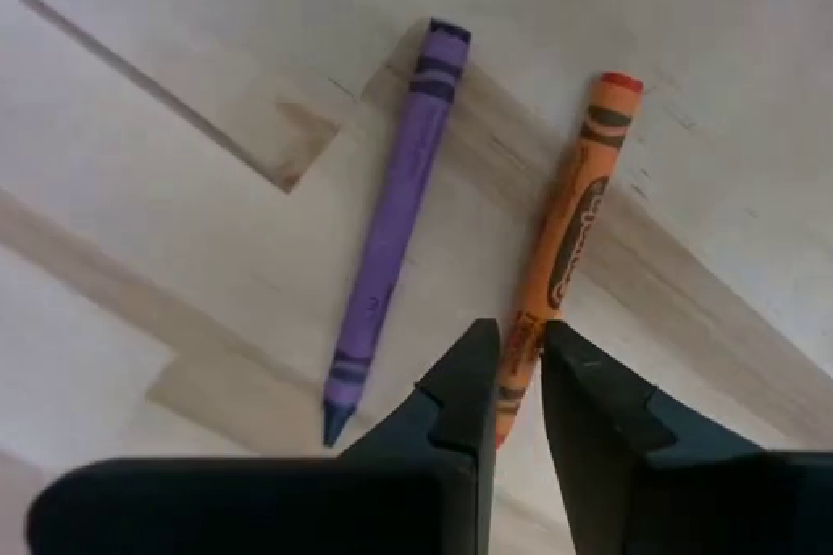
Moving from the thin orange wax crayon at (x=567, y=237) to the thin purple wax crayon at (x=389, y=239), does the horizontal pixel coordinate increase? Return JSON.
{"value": "no"}
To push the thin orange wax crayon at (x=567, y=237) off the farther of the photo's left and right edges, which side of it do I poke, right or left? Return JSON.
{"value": "right"}
